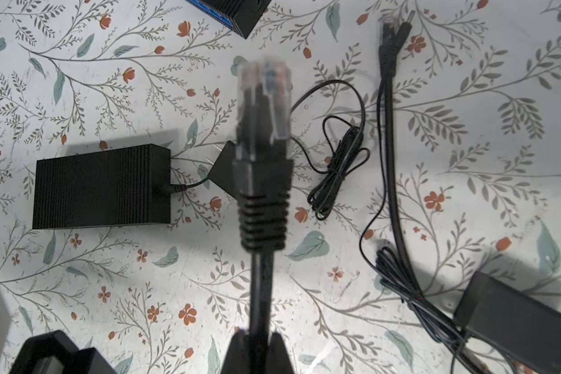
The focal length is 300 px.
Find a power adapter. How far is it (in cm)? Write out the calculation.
Pixel: (531, 332)
Endpoints: (502, 352), (531, 297)
Size in pixels = √((531 - 502)² + (352 - 297)²) = 62 px
Actual size ≈ 3.4 cm
Distance from the camera = focal length · actual size / size in pixels = 300 · 3.4 / 62 = 16.5 cm
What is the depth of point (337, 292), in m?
0.23
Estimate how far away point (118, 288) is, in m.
0.29
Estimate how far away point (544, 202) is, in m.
0.20
